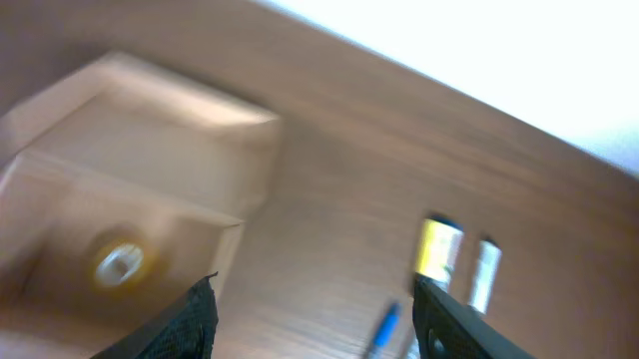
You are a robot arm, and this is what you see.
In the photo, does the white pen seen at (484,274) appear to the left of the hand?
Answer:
no
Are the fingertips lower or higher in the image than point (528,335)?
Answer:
higher
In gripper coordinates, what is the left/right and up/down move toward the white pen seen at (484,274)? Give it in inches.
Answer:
right 9.1in, down 9.3in
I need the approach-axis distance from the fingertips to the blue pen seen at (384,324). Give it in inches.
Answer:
8.7in
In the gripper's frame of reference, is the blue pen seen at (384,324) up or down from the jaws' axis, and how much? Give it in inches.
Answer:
down 10.4in
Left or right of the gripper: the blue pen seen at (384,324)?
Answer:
right
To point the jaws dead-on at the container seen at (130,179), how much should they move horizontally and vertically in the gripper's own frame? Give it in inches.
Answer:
left 8.0in, down 2.9in
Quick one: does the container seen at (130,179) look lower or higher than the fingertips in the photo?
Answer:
higher
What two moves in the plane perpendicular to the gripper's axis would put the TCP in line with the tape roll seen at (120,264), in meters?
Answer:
left 0.206m, down 0.150m
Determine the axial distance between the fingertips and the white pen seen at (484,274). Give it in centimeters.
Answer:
28.2cm
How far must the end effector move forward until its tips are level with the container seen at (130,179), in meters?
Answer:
0.242m
